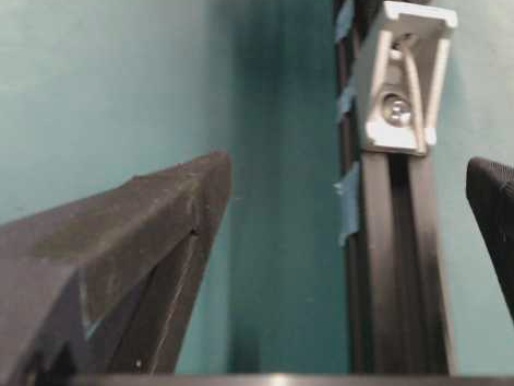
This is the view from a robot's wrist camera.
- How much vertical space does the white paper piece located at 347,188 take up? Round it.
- approx. 3cm
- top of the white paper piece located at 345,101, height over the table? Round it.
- approx. 3cm
